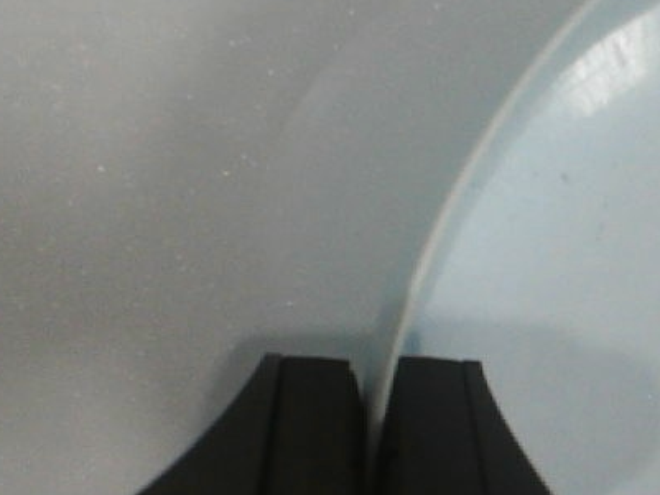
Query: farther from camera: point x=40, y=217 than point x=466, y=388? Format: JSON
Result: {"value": true}
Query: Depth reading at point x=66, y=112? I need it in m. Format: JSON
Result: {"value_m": 0.140}
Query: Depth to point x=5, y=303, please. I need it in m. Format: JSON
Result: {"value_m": 0.143}
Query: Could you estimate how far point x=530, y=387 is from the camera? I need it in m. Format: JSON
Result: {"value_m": 0.148}
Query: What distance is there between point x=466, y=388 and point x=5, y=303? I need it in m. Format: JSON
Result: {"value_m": 0.083}
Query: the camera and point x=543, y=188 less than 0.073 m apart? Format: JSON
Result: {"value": false}
